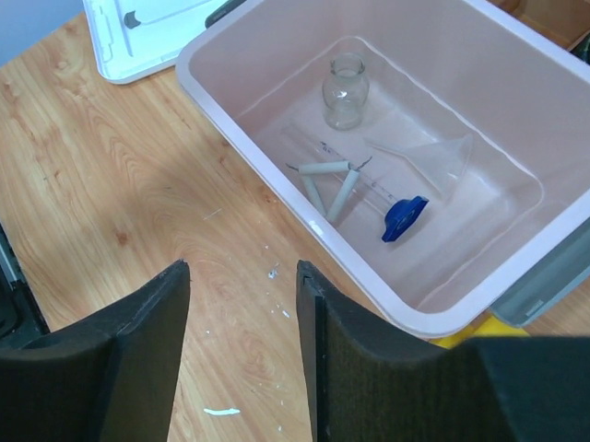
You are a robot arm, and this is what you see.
To grasp the blue cap, the jaws have to slide right.
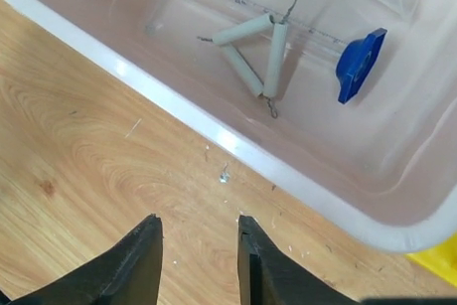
To grasp the blue cap, the jaws have to slide right.
